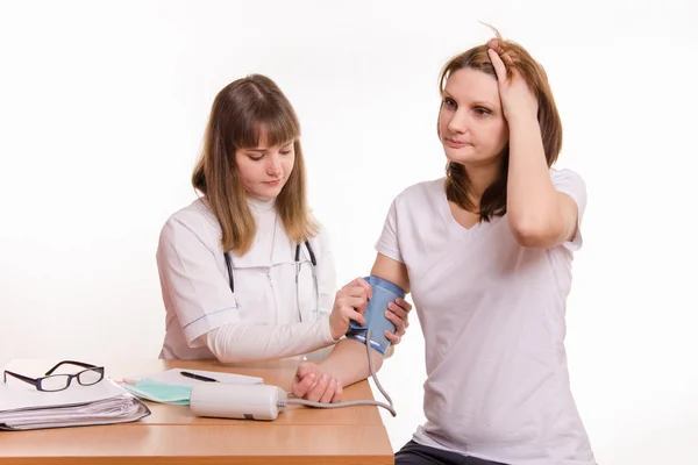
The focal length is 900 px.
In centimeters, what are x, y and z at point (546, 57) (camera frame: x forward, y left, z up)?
(388, -86, 76)

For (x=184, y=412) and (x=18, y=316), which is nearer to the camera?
(x=184, y=412)

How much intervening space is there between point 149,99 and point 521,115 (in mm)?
2429

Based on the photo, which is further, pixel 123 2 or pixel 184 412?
pixel 123 2

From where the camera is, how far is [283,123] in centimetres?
224

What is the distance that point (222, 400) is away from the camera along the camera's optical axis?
1.63 metres

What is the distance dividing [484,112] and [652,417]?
254 cm

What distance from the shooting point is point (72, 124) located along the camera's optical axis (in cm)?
383

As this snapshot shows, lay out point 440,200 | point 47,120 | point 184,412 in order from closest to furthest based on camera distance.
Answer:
point 184,412 < point 440,200 < point 47,120

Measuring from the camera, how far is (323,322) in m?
2.01

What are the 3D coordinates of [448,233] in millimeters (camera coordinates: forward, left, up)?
(1959, -218, -1)

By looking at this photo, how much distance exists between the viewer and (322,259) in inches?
96.5

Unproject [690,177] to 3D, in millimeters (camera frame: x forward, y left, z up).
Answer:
(3902, -1488, 241)

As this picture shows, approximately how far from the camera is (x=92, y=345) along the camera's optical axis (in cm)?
392

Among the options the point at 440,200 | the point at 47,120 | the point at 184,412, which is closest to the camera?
the point at 184,412

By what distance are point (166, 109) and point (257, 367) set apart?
80.6 inches

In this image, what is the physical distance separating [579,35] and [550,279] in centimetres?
230

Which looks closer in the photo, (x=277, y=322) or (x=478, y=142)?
(x=478, y=142)

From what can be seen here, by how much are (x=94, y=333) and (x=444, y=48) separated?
1.97 m

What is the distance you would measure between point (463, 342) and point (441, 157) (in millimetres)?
2157

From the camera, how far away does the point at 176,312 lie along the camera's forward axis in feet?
7.56

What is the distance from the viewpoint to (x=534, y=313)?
1838 millimetres

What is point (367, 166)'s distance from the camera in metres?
3.91
